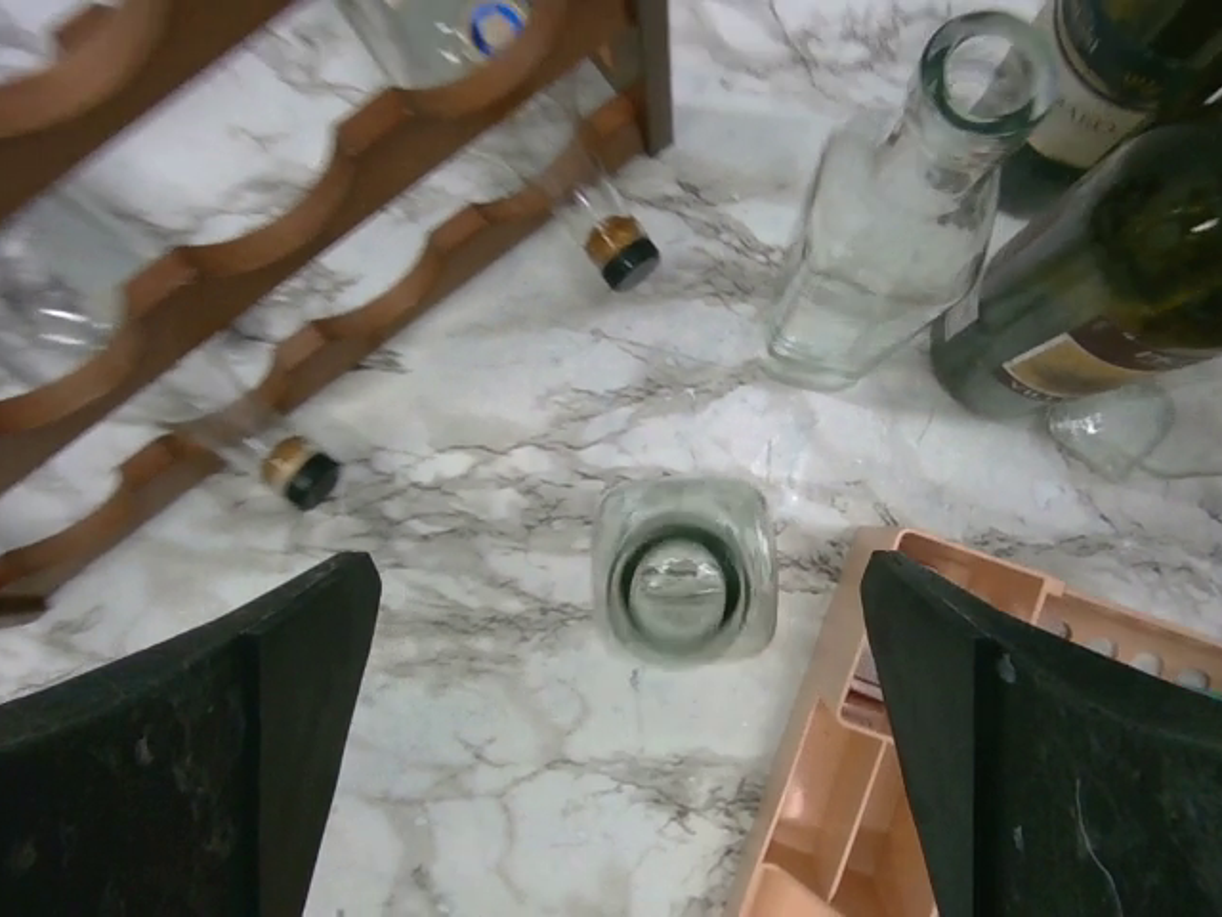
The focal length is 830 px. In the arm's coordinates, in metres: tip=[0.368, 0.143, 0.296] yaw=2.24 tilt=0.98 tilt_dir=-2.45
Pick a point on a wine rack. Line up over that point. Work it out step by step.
Wine rack: pixel (14, 132)
Going straight down, the gripper lands at: (630, 567)
Offset right in the image ≈ -0.150 m
Offset up in the image ≈ 0.106 m
Image right, in the arm's axes = (cos(yaw), sin(yaw)) = (cos(2.24), sin(2.24)) = (-0.620, 0.784)
Image up, in the arm's axes = (-sin(yaw), cos(yaw)) = (-0.784, -0.620)
Move = offset right × image right + offset up × image up = -0.150 × (-0.620, 0.784) + 0.106 × (-0.784, -0.620) = (0.010, -0.183) m
Target = tip + move = (0.368, 0.143) + (0.010, -0.183) = (0.378, -0.040) m
Distance to move = √(0.010² + (-0.183)²) = 0.183 m
Lined up before the move (within 0.02 m)? 0.183 ≥ 0.02, so no
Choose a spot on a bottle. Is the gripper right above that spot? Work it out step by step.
Bottle: pixel (1190, 249)
Going straight down, the gripper lands at: (630, 567)
Offset right in the image ≈ 0.155 m
Offset up in the image ≈ 0.086 m
Image right, in the arm's axes = (cos(yaw), sin(yaw)) = (cos(2.24), sin(2.24)) = (-0.620, 0.784)
Image up, in the arm's axes = (-sin(yaw), cos(yaw)) = (-0.784, -0.620)
Move = offset right × image right + offset up × image up = 0.155 × (-0.620, 0.784) + 0.086 × (-0.784, -0.620) = (-0.164, 0.068) m
Target = tip + move = (0.368, 0.143) + (-0.164, 0.068) = (0.204, 0.211) m
Distance to move = √((-0.164)² + 0.068²) = 0.178 m
Lined up (within 0.02 m)? 0.178 ≥ 0.02, so no
